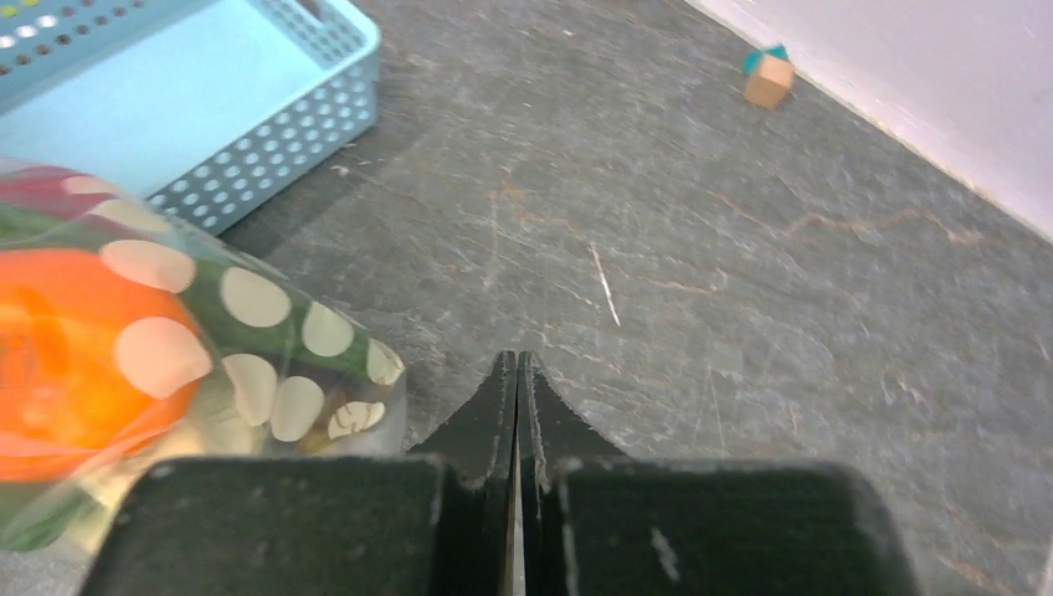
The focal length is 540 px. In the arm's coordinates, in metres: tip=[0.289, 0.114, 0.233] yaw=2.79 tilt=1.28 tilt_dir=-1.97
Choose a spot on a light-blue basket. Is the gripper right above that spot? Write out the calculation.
Light-blue basket: pixel (191, 98)
Where the gripper would land: (472, 453)
Error right in the image ≈ -0.230 m
Error up in the image ≈ 0.263 m
Image right, in the arm's axes = (cos(yaw), sin(yaw)) = (cos(2.79), sin(2.79)) = (-0.939, 0.344)
Image up, in the arm's axes = (-sin(yaw), cos(yaw)) = (-0.344, -0.939)
Move = error right · image right + error up · image up = -0.230 · (-0.939, 0.344) + 0.263 · (-0.344, -0.939) = (0.125, -0.326) m
Goal = tip + move = (0.289, 0.114) + (0.125, -0.326) = (0.414, -0.212) m
Length of the move = √(0.125² + (-0.326)²) = 0.349 m
Lined up (within 0.02 m)? 0.349 ≥ 0.02, so no
